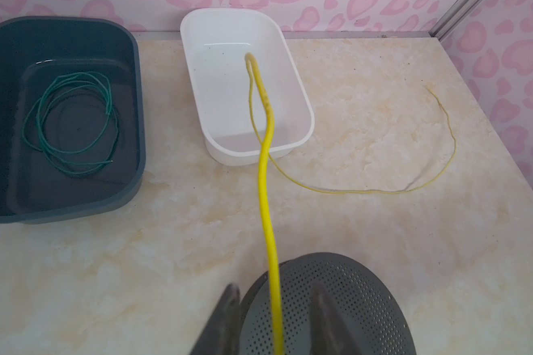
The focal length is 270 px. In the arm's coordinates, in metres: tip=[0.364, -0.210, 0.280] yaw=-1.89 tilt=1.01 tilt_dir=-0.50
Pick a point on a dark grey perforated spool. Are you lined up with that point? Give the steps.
Dark grey perforated spool: pixel (371, 314)
Going straight down, the gripper lands at: (205, 307)
Error right in the picture: about 0.176 m
Error up in the picture: about -0.008 m
Picture right, in the arm's axes = (cos(yaw), sin(yaw)) = (cos(-1.89), sin(-1.89)) = (-0.314, -0.949)
Picture up, in the arm's axes = (-sin(yaw), cos(yaw)) = (0.949, -0.314)
Move = error right * picture right + error up * picture up = 0.176 * (-0.314, -0.949) + (-0.008) * (0.949, -0.314) = (-0.063, -0.165) m
New position = tip + move = (0.364, -0.210) + (-0.063, -0.165) = (0.301, -0.375) m
Distance to move = sqrt((-0.063)^2 + (-0.165)^2) = 0.177 m
Lined up (within 0.02 m)? 0.177 >= 0.02, so no
